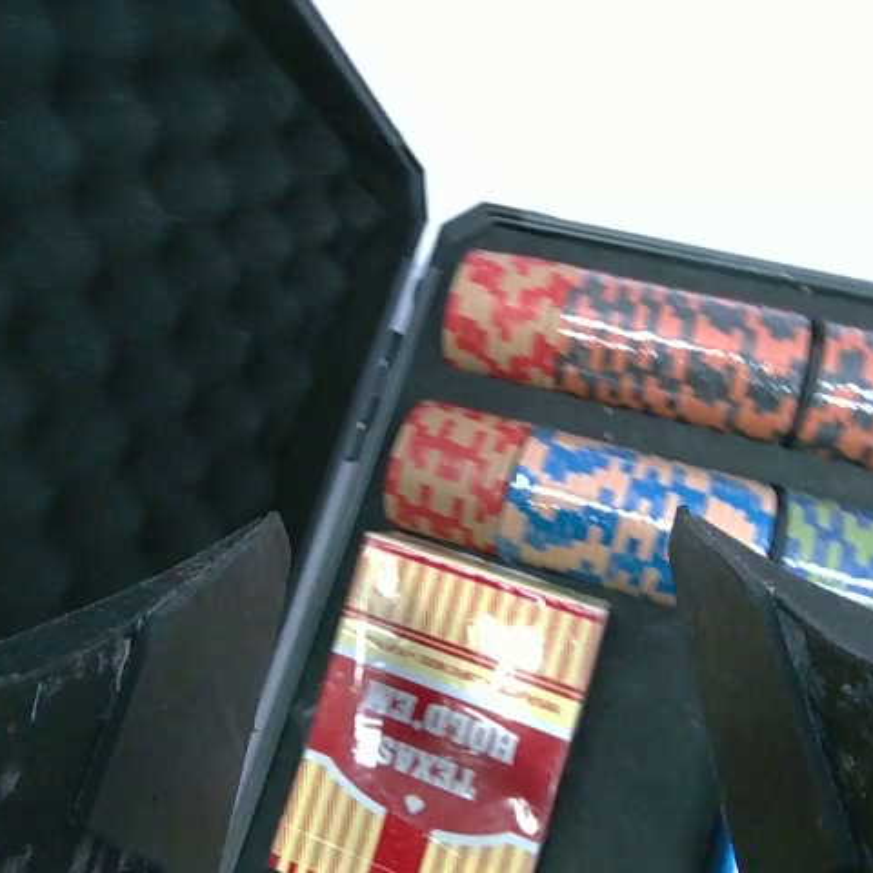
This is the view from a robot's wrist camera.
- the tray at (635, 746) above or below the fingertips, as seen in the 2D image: below
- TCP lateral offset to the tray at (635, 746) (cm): right 4
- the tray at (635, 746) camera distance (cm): 18
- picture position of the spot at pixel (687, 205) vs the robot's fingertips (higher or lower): higher
